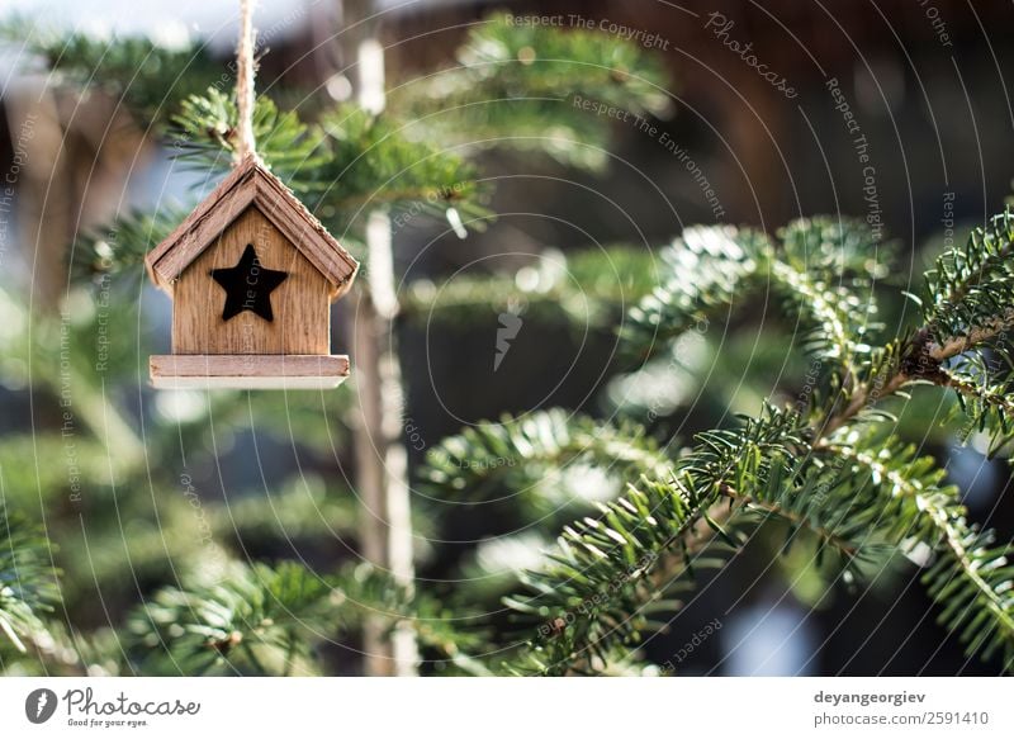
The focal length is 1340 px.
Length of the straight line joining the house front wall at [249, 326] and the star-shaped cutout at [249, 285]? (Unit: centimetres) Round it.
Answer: 1 centimeter
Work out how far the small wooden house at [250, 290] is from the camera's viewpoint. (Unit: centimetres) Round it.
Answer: 38 centimeters
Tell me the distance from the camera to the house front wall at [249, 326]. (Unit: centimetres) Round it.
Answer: 38 centimeters
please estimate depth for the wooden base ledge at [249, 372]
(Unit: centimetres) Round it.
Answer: 37 centimeters
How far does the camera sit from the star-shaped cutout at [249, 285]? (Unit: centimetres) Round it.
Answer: 38 centimeters
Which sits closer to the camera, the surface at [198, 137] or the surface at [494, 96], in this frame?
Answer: the surface at [198, 137]
